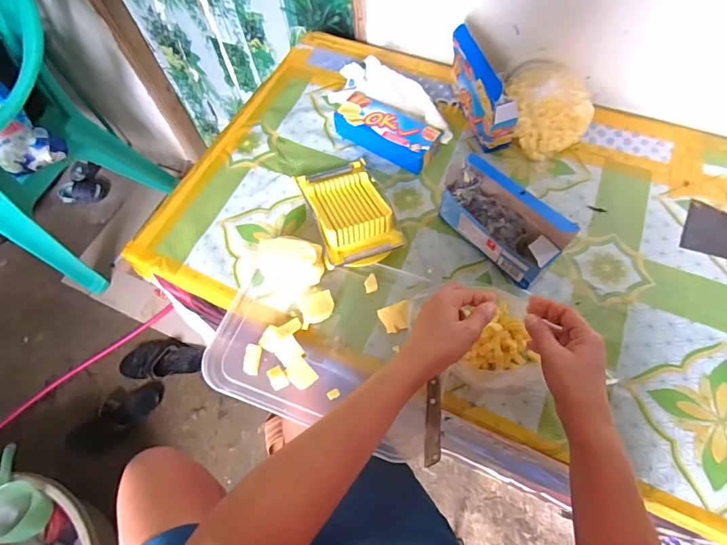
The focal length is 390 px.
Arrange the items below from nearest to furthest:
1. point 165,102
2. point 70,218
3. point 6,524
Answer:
point 6,524 < point 165,102 < point 70,218

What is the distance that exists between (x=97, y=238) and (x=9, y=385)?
1.872 ft

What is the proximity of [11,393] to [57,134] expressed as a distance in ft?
2.830

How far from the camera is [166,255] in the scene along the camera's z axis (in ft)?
1.963

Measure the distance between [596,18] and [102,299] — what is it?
1.623m

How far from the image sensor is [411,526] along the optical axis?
1.574ft

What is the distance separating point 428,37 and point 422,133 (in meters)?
0.262

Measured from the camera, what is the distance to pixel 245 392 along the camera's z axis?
51.7cm

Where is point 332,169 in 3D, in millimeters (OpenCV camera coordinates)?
(-53, -176, 668)

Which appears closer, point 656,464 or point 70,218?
point 656,464

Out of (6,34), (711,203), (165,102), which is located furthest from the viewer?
(165,102)

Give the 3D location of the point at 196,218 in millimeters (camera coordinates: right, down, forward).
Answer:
(-278, -90, 651)

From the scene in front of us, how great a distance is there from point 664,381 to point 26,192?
150.0cm

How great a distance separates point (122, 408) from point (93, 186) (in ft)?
3.087

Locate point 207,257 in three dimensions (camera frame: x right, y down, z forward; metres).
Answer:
(-0.241, -0.023, 0.606)

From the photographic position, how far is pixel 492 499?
1.092 metres

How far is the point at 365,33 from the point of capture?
0.808m

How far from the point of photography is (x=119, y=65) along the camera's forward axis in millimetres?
1256

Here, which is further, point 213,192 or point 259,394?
point 213,192

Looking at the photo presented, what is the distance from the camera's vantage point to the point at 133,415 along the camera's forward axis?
1.252m

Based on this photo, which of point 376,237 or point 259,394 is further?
point 376,237

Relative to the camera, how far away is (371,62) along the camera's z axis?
723mm

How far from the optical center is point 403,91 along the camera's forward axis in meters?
0.699
